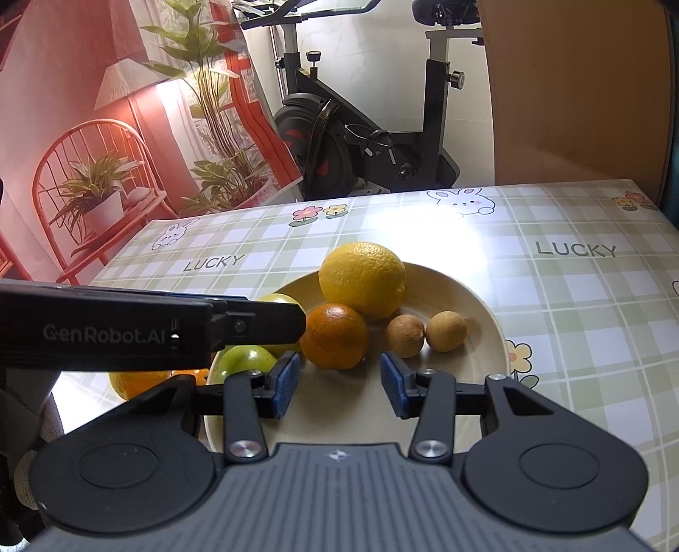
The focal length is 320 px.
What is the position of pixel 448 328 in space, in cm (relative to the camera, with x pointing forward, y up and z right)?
(18.4, -2.9, 6.7)

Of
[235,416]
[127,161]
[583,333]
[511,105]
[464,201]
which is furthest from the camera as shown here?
[127,161]

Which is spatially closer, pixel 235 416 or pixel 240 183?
pixel 235 416

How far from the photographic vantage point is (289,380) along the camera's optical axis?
11.3cm

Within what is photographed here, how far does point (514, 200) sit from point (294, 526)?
0.375m

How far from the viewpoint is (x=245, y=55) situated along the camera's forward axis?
897mm

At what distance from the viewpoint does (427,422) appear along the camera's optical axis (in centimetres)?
6.6

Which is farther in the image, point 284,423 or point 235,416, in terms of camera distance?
point 284,423

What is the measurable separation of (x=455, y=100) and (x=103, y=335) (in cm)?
118.6

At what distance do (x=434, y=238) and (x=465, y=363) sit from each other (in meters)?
0.150

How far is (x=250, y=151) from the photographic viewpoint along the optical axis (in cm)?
107.1

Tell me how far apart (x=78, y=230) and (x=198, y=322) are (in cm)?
91.7

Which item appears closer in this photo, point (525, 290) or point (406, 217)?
point (525, 290)

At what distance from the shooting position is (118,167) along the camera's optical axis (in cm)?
72.2

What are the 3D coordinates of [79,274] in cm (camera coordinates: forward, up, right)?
(69.3, 1.7, -74.7)

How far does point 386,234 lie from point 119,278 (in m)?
0.412

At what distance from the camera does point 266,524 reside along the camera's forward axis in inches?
1.43

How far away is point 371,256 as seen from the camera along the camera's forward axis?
205mm

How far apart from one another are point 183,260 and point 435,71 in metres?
0.757

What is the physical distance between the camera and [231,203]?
3.420 ft

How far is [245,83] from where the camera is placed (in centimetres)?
96.2

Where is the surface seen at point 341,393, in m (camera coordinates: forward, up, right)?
(0.193, -0.072, 0.002)

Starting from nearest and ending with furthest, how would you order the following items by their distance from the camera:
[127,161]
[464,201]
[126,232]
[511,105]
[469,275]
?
1. [469,275]
2. [464,201]
3. [511,105]
4. [127,161]
5. [126,232]
